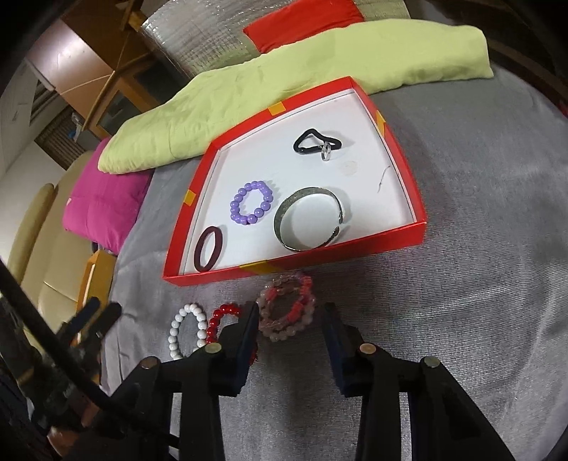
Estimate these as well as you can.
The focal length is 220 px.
Measured from the camera, the closer of the spot at (380,152) and the spot at (285,101) is the spot at (380,152).
Measured from the camera, the closer of the spot at (149,316) and the spot at (339,193) is the spot at (339,193).
Measured from the camera, the closer of the spot at (459,250) and the spot at (133,134) is the spot at (459,250).
The camera sees the spot at (415,313) at a depth of 11.9 cm.
The distance separating the spot at (459,250) and the spot at (339,193) is roughly 11.3 cm.
